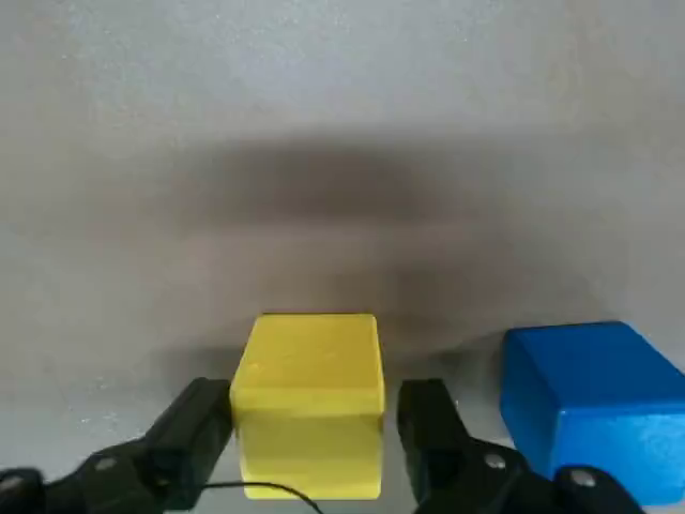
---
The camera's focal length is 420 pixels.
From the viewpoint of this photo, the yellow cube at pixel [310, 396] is 12.8 centimetres away.
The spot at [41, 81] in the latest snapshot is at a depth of 13.7 centimetres.
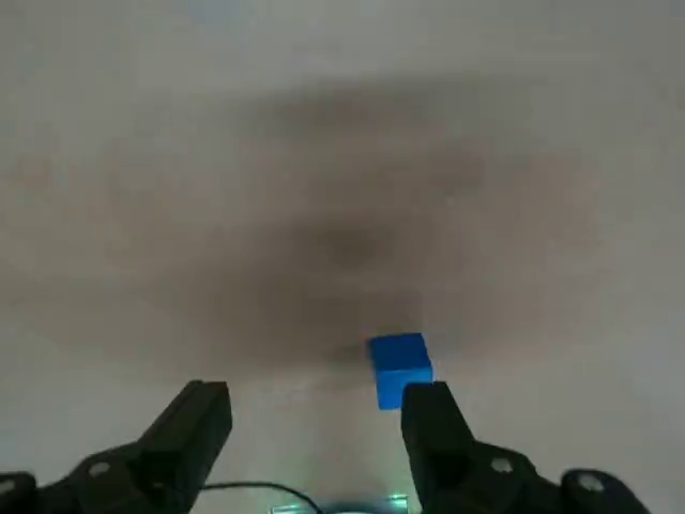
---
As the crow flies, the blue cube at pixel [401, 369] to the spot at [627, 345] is 25.0 centimetres.
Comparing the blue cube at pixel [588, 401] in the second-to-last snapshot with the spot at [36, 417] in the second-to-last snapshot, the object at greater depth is the spot at [36, 417] in the second-to-last snapshot.
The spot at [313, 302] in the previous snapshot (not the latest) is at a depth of 17.0 centimetres.
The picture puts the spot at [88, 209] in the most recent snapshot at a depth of 32.6 centimetres.
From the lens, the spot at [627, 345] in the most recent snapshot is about 42.3 centimetres away.
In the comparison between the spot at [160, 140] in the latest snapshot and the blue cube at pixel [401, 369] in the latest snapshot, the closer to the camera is the spot at [160, 140] in the latest snapshot.
